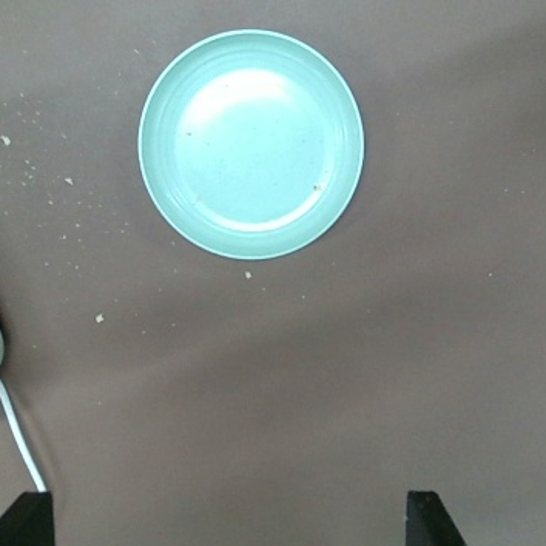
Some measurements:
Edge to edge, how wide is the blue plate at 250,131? Approximately 19.7 cm
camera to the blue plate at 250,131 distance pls Approximately 53.7 cm
